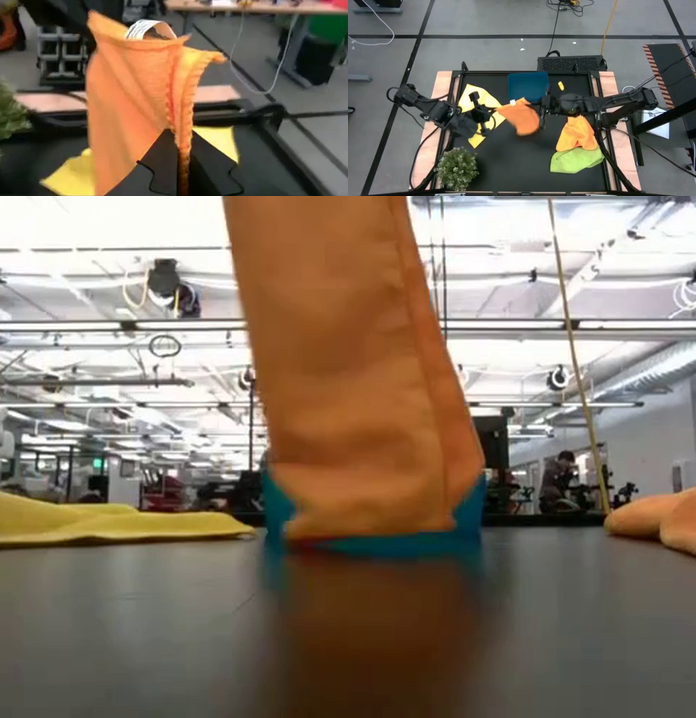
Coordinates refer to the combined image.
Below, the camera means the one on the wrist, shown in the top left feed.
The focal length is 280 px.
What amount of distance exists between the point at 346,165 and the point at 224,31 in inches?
98.39

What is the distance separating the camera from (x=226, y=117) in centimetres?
69.1

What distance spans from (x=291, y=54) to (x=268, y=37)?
106.8cm

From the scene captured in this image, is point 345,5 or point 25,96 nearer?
point 25,96

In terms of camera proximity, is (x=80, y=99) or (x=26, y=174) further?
(x=80, y=99)

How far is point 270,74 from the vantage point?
9.781 ft

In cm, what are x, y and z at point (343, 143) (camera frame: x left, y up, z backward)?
(-126.6, -33.8, -216.5)

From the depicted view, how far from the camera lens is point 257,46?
3.645 m

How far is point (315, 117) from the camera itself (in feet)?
7.915

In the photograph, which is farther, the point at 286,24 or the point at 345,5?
the point at 286,24

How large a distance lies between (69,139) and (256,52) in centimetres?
321.3

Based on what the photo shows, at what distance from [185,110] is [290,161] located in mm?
564

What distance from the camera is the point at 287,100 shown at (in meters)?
2.603

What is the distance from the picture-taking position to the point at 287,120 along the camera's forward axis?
2332 millimetres

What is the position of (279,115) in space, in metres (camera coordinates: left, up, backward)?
(-0.268, -0.043, -0.725)

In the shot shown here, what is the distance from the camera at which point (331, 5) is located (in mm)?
2523

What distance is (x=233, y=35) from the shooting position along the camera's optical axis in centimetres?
389.9
